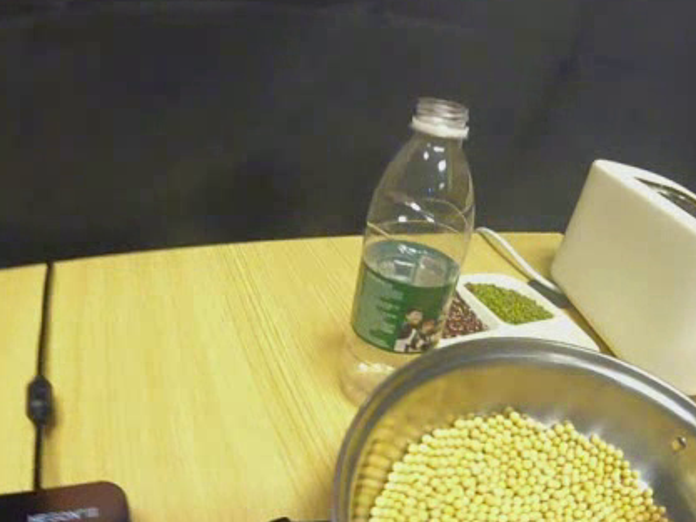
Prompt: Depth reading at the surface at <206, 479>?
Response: It's roughly 27.9 centimetres from the lens.

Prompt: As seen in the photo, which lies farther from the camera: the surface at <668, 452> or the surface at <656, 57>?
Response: The surface at <656, 57> is deeper.

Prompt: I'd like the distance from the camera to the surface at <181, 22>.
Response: Around 44.5 centimetres.

